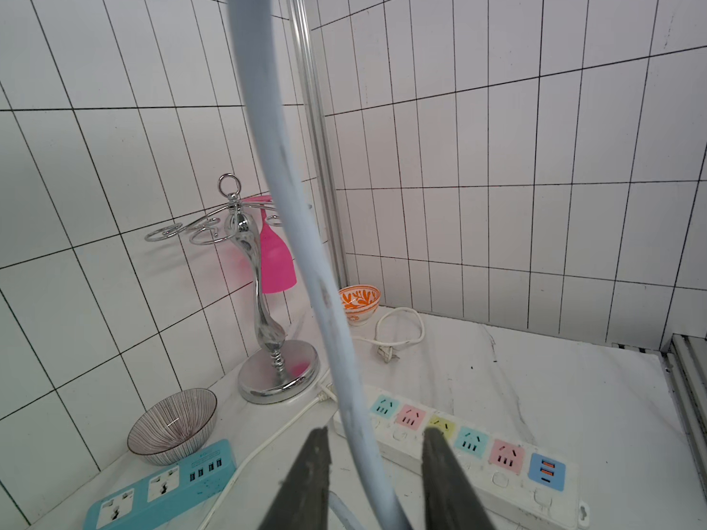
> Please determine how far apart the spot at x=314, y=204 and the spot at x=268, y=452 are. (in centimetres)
53.1cm
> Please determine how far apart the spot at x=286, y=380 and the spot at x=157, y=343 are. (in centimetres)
21.9cm
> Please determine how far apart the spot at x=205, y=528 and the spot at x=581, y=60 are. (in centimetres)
77.9cm
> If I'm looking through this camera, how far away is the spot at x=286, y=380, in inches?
The camera is 22.0in from the spot at x=286, y=380.
